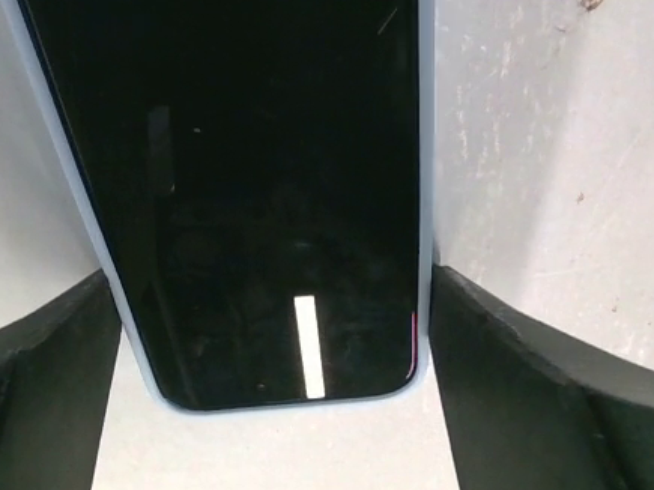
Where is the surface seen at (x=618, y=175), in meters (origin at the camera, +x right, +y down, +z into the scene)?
(0.069, -0.017, 0.143)

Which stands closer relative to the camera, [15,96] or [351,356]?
[15,96]

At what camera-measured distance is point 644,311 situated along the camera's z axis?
6.76 inches

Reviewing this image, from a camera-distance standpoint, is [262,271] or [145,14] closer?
[145,14]

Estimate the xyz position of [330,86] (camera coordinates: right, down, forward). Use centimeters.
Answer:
(0.0, -3.0, 11.0)

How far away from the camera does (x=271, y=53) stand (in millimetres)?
105

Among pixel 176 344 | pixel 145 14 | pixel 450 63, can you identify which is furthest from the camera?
pixel 176 344

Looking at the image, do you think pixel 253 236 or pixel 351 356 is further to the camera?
pixel 351 356

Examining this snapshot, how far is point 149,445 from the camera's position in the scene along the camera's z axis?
193mm

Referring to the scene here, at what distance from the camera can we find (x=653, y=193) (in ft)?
0.483

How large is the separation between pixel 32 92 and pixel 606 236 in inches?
5.57

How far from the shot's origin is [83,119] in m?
0.110

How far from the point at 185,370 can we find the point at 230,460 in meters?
0.066

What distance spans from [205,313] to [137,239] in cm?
2.5

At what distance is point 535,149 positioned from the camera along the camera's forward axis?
0.137 meters

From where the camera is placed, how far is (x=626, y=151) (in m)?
0.139

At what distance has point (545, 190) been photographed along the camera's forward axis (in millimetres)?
144

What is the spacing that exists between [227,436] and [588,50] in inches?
5.96

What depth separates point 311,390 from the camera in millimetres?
157

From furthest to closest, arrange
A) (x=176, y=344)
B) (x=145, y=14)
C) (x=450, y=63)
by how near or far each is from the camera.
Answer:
(x=176, y=344)
(x=450, y=63)
(x=145, y=14)

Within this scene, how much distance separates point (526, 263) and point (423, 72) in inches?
2.67

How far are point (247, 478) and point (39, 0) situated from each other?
0.551ft

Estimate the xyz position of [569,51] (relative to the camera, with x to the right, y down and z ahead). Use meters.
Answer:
(0.050, -0.040, 0.124)
